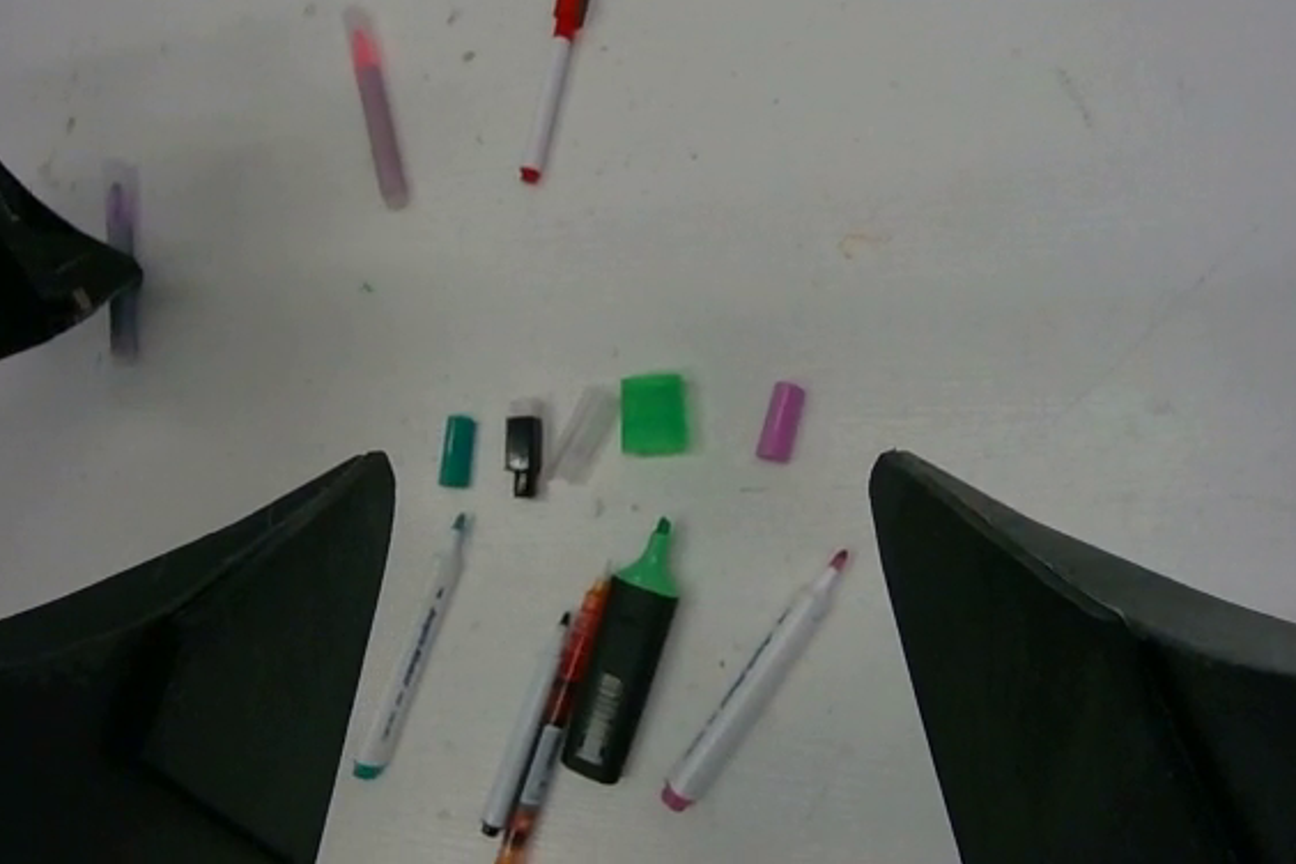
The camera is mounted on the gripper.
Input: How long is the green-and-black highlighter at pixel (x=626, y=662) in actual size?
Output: roughly 9.9 cm
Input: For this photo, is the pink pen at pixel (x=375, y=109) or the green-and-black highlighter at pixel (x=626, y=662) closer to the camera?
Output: the green-and-black highlighter
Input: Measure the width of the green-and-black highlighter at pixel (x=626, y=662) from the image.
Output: roughly 2.5 cm
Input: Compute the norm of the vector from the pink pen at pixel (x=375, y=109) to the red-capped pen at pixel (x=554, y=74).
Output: roughly 9.6 cm
